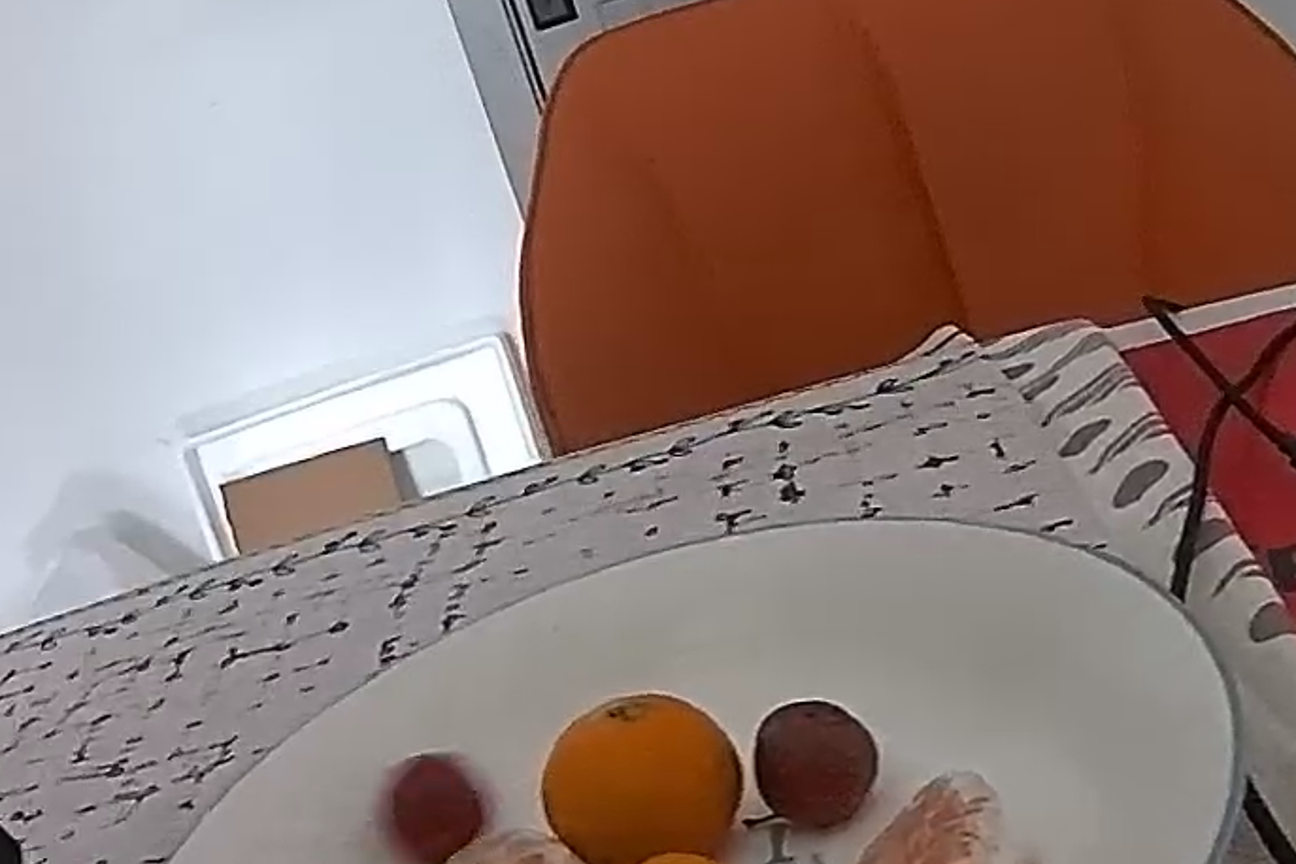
Operator: If the blurred red fruit at (x=440, y=804) rolls and bumps the dark red fruit at (x=817, y=763), does the dark red fruit at (x=817, y=763) get pushed left or right as the camera sees it?
Robot: Right.
Operator: If someone pokes the right side of the dark red fruit at (x=817, y=763) from the camera's perspective, does it slide farther or closer with respect to the blurred red fruit at (x=440, y=804)?
Robot: Closer.
Operator: If x were measured leftward from the right edge, which of the white plate at (x=1012, y=625) and the image centre would have the higher x, the object or the centre?
Robot: The centre.
Operator: To drag the white plate at (x=1012, y=625) toward the middle of the image, which side of it do you hold, right or left?
Robot: Left.
